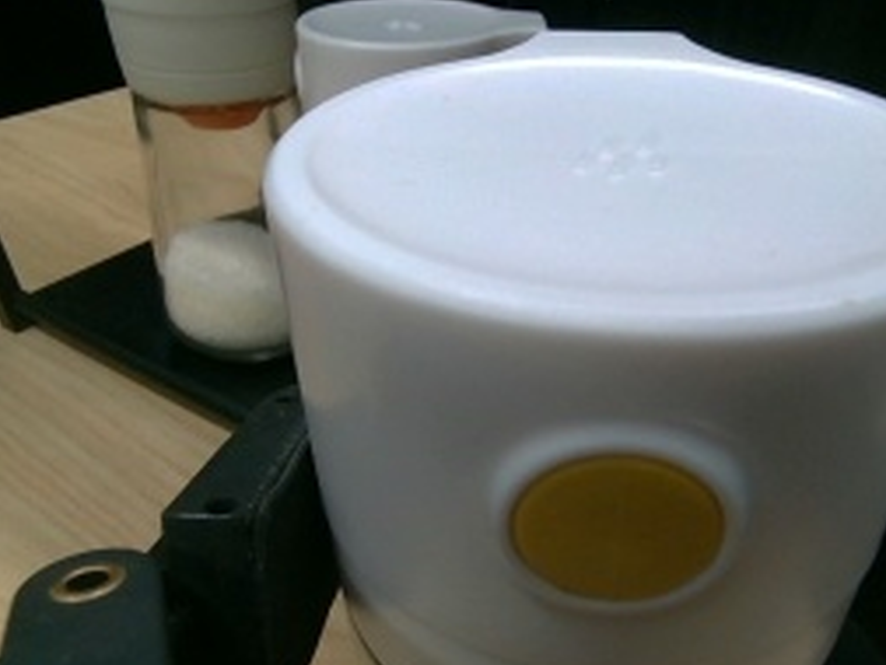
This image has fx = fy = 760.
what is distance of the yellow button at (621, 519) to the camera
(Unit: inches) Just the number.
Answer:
1.8
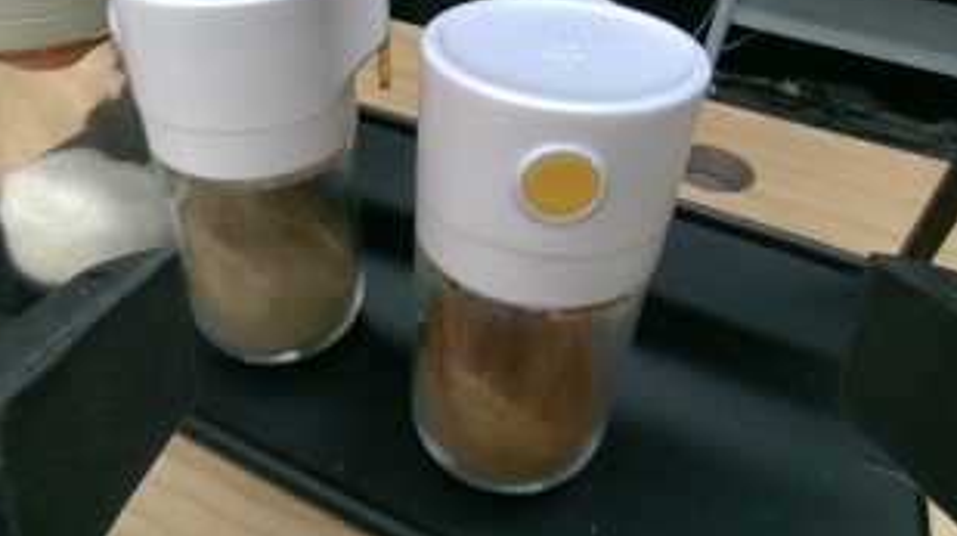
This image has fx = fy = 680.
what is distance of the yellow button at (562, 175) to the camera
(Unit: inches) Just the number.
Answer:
4.9
